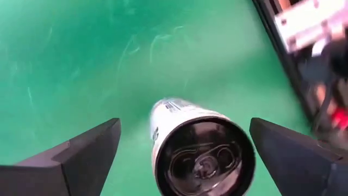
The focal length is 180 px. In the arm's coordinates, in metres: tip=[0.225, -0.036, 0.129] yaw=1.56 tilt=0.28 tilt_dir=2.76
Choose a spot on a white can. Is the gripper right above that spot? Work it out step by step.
White can: pixel (196, 148)
Going straight down, the gripper lands at: (190, 128)
Gap right in the picture ~ 0.003 m
Gap up in the picture ~ -0.011 m
Picture right, in the arm's axes = (cos(yaw), sin(yaw)) = (cos(1.56), sin(1.56)) = (0.011, 1.000)
Picture up, in the arm's axes = (-sin(yaw), cos(yaw)) = (-1.000, 0.011)
Move = gap right * picture right + gap up * picture up = 0.003 * (0.011, 1.000) + (-0.011) * (-1.000, 0.011) = (0.011, 0.003) m
Goal = tip + move = (0.225, -0.036) + (0.011, 0.003) = (0.236, -0.033) m
Distance to move = sqrt(0.011**2 + 0.003**2) = 0.011 m
Lined up (within 0.02 m)? 0.011 < 0.02, so yes
